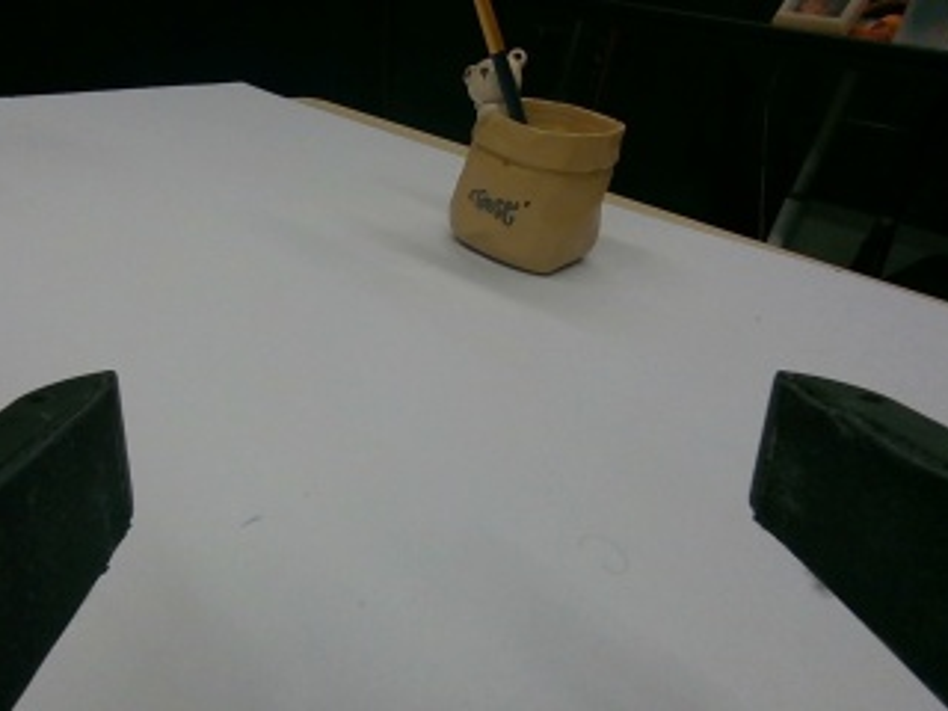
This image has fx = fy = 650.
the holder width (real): 7.4 cm
